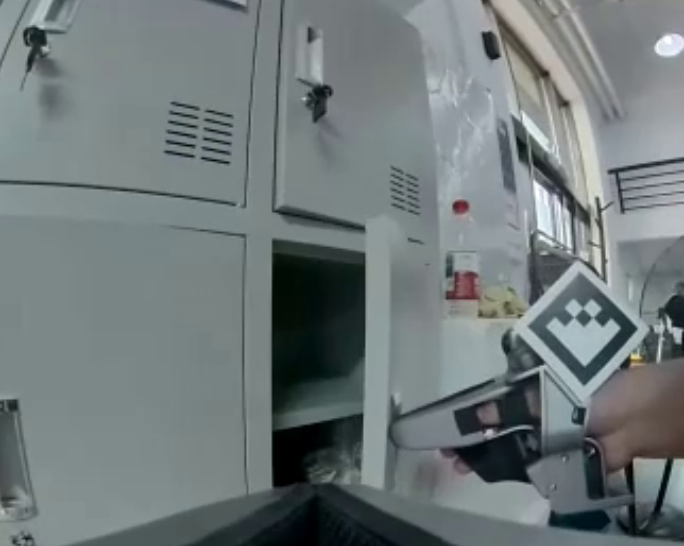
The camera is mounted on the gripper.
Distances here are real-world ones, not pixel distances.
Q1. How far is point (493,69) away from point (181,306)? Roughly is fine.
A1. 97 inches

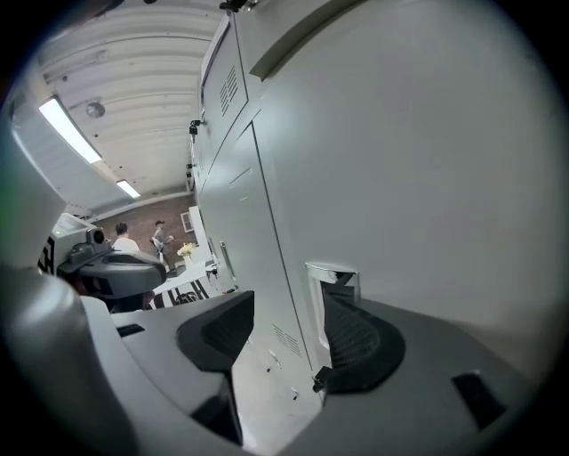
Q2. How far is point (344,175) away from point (291,325)? Roughly is fine.
A2. 8 inches

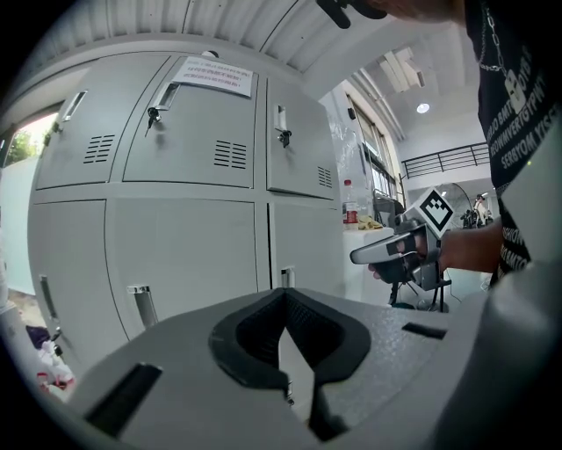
Q3. How far is point (352,196) away from point (295,199)? Roughly is fine.
A3. 14 inches

